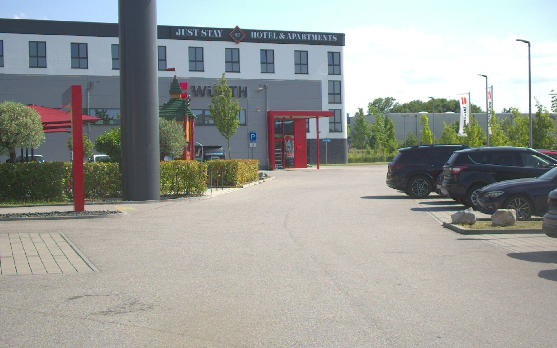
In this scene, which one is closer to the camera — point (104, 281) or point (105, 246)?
point (104, 281)

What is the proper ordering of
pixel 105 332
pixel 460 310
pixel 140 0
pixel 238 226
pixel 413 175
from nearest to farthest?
pixel 105 332 < pixel 460 310 < pixel 238 226 < pixel 140 0 < pixel 413 175

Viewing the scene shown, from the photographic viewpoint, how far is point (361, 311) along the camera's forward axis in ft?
33.0

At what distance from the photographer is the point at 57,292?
11.6 meters

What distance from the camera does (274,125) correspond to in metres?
74.1

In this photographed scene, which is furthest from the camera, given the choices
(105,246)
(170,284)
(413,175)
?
(413,175)

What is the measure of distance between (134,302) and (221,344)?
2.58 m

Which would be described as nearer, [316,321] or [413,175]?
[316,321]

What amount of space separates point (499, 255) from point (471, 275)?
261 cm

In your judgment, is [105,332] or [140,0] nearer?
[105,332]

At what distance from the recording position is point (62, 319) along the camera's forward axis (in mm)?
9546

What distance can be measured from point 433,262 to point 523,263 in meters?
1.29

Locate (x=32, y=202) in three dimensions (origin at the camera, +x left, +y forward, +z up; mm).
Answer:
(7256, 29472, -944)

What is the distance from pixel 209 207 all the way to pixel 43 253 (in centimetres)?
1206

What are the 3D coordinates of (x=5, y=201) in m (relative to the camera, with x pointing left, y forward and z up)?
(8.15, 29.90, -0.92)

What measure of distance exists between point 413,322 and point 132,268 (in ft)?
18.6

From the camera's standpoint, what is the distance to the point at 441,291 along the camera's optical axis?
37.8ft

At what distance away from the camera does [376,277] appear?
42.3 ft

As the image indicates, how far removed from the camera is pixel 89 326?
30.4 ft

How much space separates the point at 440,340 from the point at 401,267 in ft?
18.2

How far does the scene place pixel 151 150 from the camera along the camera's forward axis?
102 feet

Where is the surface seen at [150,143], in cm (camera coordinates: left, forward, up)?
(396, 3120, 83)

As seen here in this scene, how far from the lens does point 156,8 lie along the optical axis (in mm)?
31256
